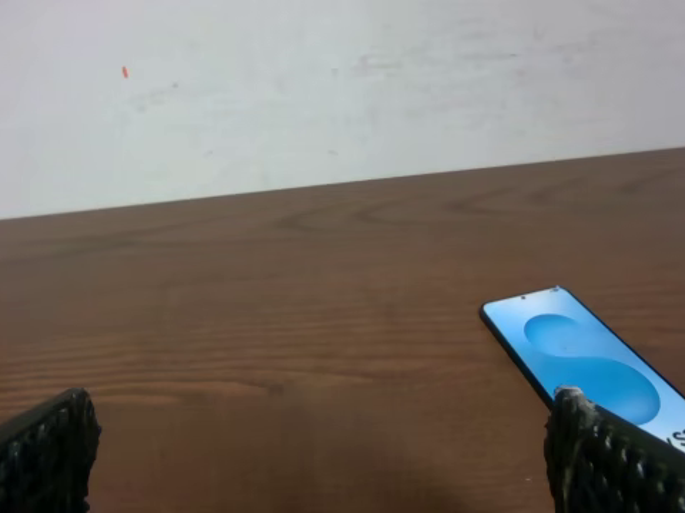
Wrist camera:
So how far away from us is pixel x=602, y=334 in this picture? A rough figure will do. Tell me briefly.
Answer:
Pixel x=602, y=334 appears at a camera distance of 33 centimetres.
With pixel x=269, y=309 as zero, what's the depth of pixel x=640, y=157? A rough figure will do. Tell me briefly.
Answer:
The range offset of pixel x=640, y=157 beyond pixel x=269, y=309 is 22 centimetres.
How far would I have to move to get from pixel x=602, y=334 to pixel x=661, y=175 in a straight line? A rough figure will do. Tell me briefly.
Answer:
Pixel x=602, y=334 and pixel x=661, y=175 are 34 centimetres apart.
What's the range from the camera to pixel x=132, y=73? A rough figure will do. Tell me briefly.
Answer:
In camera coordinates, pixel x=132, y=73 has a depth of 53 centimetres.
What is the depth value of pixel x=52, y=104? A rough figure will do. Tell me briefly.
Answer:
Pixel x=52, y=104 sits 54 centimetres from the camera.
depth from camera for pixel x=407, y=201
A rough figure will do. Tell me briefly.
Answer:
Pixel x=407, y=201 is at a depth of 55 centimetres.
